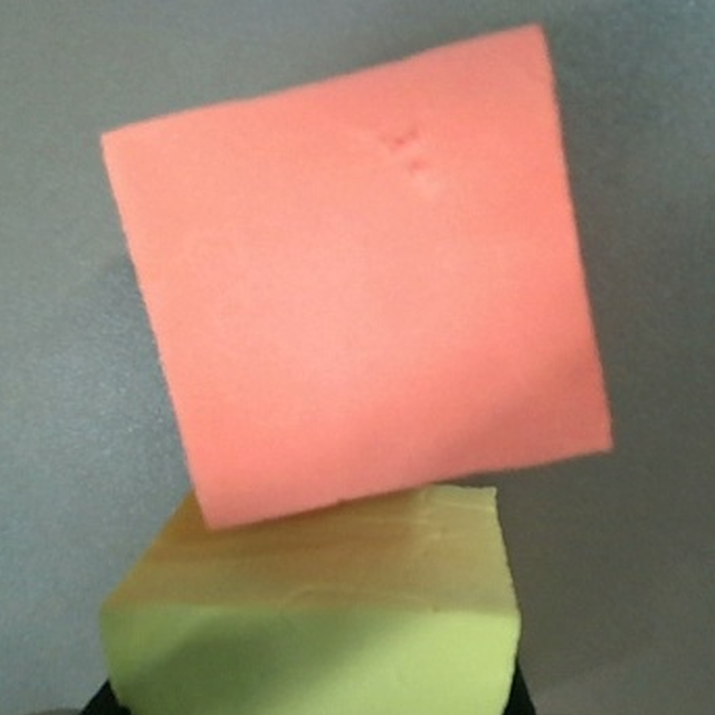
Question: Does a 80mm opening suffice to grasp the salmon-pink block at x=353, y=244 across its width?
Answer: Yes

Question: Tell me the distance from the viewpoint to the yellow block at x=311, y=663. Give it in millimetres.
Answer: ~120mm

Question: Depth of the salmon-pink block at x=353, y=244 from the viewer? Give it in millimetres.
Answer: ~112mm

